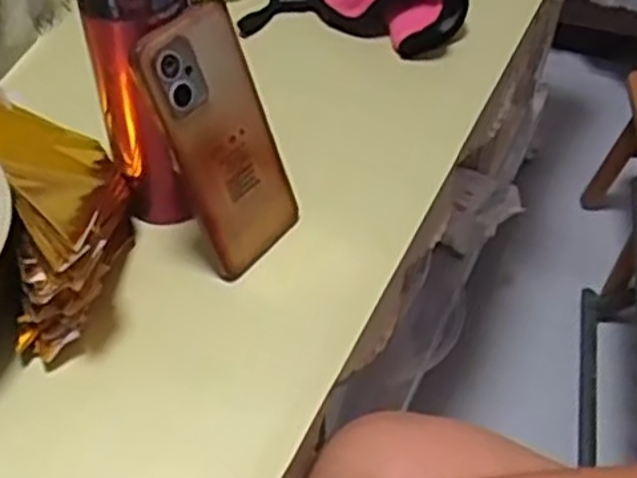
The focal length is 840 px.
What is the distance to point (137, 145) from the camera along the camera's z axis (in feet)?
1.753

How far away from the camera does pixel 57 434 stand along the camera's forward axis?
0.481 metres

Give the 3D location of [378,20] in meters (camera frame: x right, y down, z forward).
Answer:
(0.050, -0.186, 0.714)

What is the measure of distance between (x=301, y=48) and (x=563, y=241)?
68.8 centimetres

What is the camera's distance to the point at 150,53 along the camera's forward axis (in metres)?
0.458

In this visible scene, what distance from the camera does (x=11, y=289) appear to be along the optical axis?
0.502 m

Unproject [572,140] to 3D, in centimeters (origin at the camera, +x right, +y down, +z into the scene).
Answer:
(42.2, -16.4, 141.5)

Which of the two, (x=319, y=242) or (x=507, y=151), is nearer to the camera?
(x=319, y=242)

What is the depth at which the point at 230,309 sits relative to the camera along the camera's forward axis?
20.53 inches

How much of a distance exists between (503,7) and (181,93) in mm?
483

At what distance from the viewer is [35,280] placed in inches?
18.75

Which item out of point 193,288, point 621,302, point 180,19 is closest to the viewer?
point 180,19

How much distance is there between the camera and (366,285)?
1.818 feet

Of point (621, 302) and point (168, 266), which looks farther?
point (621, 302)

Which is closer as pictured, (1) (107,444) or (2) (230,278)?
(1) (107,444)

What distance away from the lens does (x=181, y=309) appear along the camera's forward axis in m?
0.526

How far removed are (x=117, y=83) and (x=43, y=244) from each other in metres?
0.111

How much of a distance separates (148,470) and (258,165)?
0.199m

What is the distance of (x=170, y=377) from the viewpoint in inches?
19.75

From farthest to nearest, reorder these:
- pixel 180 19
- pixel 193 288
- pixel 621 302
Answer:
pixel 621 302, pixel 193 288, pixel 180 19

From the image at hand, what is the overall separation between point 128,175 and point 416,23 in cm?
28.8

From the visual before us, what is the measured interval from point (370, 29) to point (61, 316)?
37.5cm

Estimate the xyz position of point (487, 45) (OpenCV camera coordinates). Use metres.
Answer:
(0.176, -0.202, 0.886)
